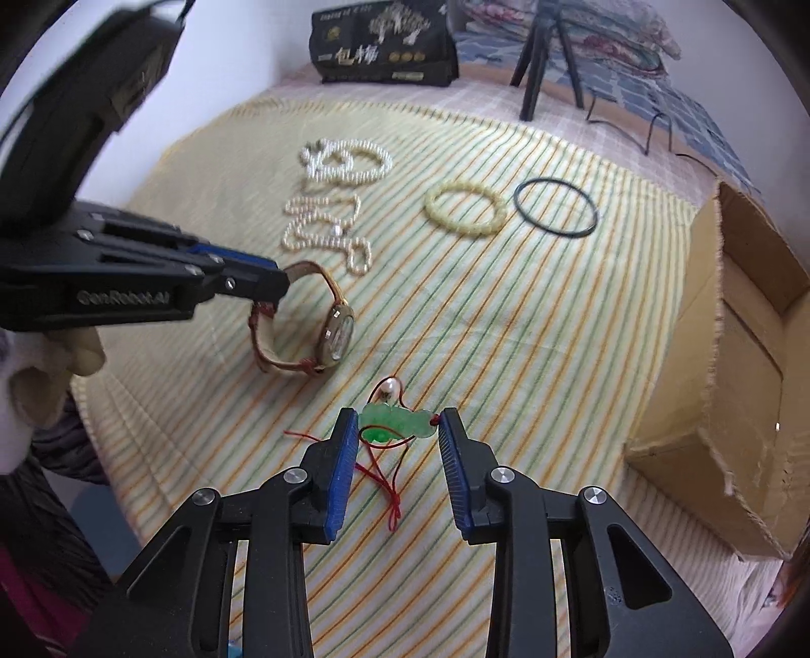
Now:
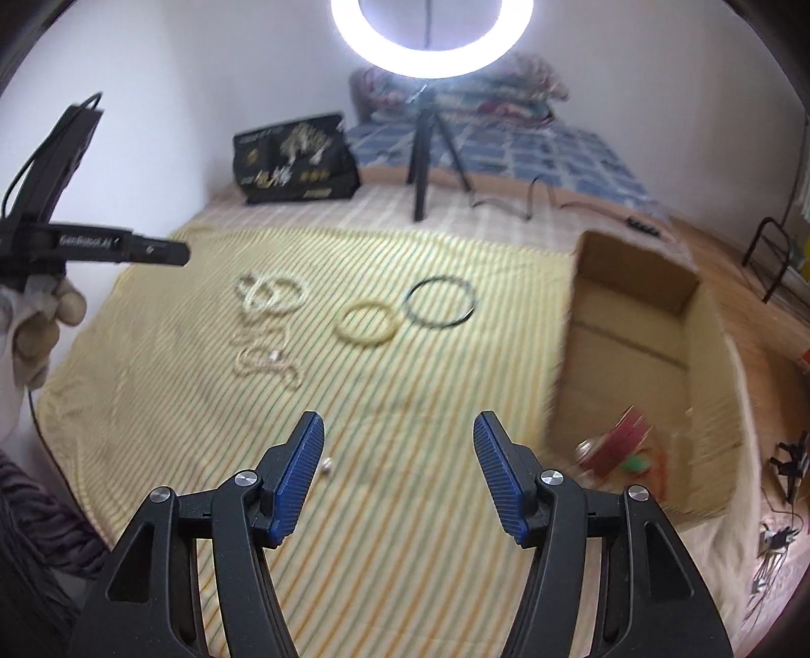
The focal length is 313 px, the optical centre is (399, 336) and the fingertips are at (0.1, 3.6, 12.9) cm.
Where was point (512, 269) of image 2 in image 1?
[635, 195]
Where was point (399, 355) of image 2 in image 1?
[506, 254]
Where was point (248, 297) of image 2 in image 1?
[314, 165]
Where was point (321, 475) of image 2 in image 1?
[381, 397]
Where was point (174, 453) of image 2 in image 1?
[186, 347]
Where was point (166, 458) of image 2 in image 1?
[177, 353]
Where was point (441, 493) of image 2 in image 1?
[535, 457]
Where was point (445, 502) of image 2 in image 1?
[538, 469]
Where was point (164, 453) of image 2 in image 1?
[175, 345]
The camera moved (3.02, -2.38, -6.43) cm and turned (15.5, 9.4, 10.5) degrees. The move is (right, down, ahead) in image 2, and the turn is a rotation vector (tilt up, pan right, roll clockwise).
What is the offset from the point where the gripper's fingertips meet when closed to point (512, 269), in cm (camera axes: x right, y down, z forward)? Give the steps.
Match in image 1: (635, 195)
Lens distortion: too large to triangulate
Depth by eye ≈ 33.3 cm
Right of the camera ≈ 12.8 cm
Down from the camera ≈ -7.7 cm
From the fingertips = (right, down, depth) − fingertips = (12.8, -7.7, 33.3) − (0.1, 3.6, 12.9) = (12.7, -11.3, 20.4) cm
If I closed now, would that point be between the fingertips? no
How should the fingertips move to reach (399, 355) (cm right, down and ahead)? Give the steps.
Match in image 1: (506, 254)
Lens distortion: too large to triangulate
Depth by eye ≈ 26.7 cm
Right of the camera = (x − centre x) × depth ÷ focal length = (399 − 399) × 26.7 ÷ 313 = 0.0 cm
Down from the camera = (y − centre y) × depth ÷ focal length = (355 − 336) × 26.7 ÷ 313 = 1.6 cm
From the fingertips = (right, down, depth) − fingertips = (0.0, 1.6, 26.7) − (0.1, 3.6, 12.9) = (-0.1, -2.0, 13.8) cm
If I closed now, would that point be between the fingertips? no
